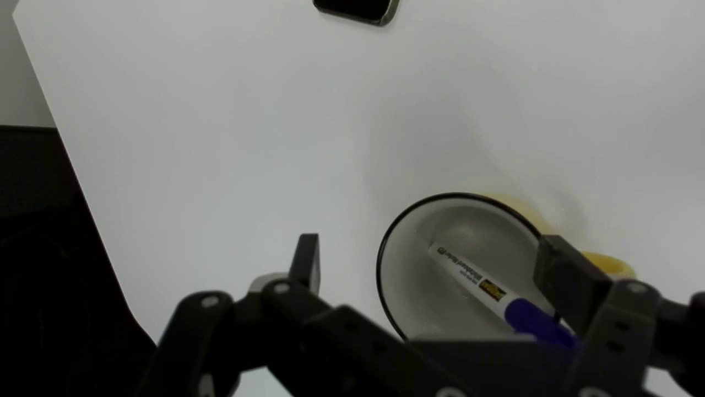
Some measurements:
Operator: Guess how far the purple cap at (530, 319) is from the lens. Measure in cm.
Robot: Roughly 19.0 cm
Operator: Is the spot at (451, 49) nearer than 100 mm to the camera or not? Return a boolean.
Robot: False
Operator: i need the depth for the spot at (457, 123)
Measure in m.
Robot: Roughly 0.289 m
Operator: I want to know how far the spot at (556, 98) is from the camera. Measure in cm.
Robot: Roughly 25.7 cm
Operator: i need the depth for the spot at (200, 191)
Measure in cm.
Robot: Roughly 42.6 cm
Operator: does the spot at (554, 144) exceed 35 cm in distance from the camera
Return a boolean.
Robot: False
